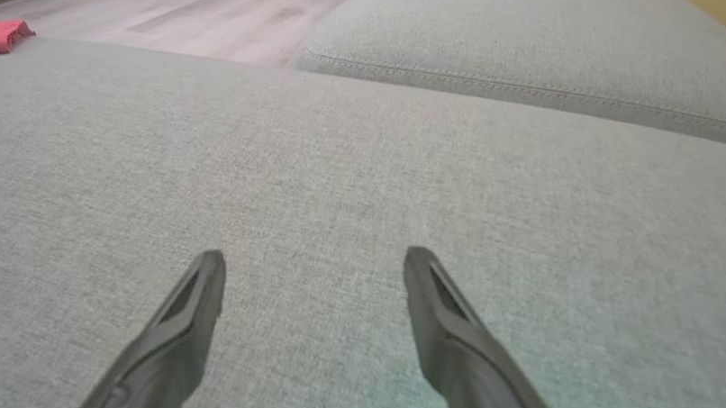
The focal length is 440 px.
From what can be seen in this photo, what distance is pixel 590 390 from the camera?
121mm

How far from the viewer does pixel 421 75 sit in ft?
1.520

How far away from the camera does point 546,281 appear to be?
151mm

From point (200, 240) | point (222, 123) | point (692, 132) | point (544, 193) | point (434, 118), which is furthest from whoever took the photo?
point (692, 132)

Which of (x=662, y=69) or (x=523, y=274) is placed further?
(x=662, y=69)

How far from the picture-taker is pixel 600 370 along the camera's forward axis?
0.126 m

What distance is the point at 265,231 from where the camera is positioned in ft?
0.510

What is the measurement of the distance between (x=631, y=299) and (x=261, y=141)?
15.8 cm

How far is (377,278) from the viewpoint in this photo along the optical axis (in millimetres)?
143

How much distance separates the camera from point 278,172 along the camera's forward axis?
18.7cm

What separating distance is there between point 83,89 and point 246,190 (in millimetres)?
154

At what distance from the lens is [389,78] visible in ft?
1.542

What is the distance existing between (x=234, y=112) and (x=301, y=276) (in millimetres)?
129

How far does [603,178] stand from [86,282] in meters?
0.215

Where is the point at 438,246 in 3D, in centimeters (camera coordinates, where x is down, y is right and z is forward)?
(1.5, 2.6, 15.9)

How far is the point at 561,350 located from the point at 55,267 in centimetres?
15.7

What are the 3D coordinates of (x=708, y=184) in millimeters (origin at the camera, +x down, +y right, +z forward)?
(-9, 163, 227)

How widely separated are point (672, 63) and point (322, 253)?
1.537 feet

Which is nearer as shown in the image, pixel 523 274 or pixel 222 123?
pixel 523 274

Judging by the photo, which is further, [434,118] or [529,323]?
[434,118]

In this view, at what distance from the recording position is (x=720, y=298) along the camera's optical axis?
0.156 meters

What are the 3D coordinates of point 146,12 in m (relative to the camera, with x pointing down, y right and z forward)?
(-0.798, -0.895, 1.773)

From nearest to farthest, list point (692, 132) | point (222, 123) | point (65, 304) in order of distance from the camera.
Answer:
point (65, 304), point (222, 123), point (692, 132)
